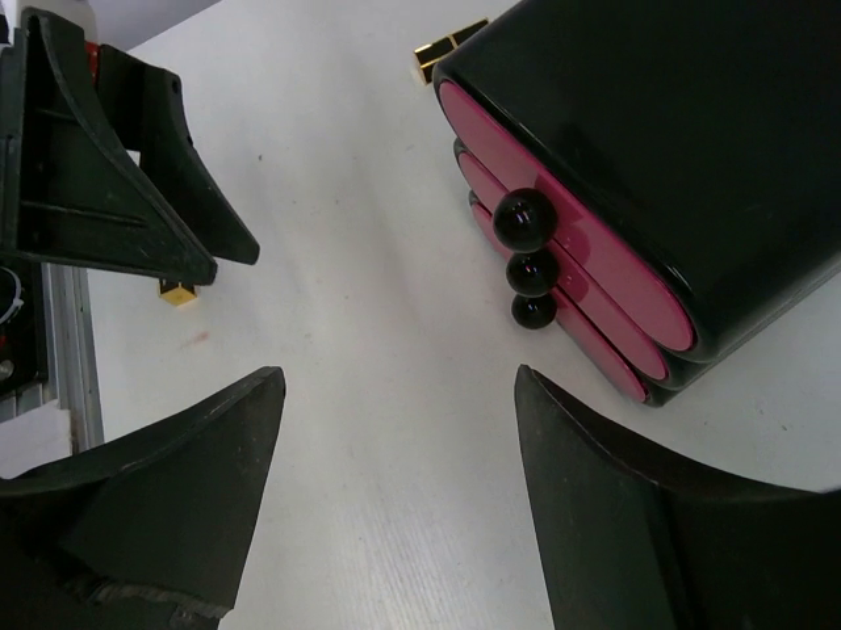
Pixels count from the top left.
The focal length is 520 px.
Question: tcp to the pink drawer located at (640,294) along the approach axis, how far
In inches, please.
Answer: 2.6 in along the approach axis.

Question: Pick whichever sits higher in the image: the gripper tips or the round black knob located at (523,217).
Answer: The round black knob located at (523,217) is higher in the image.

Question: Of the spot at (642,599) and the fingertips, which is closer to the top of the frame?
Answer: The fingertips are nearer the top of the frame than the spot at (642,599).

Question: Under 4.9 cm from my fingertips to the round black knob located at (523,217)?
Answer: no

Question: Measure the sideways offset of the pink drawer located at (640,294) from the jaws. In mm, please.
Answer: For the pink drawer located at (640,294): 98 mm right.

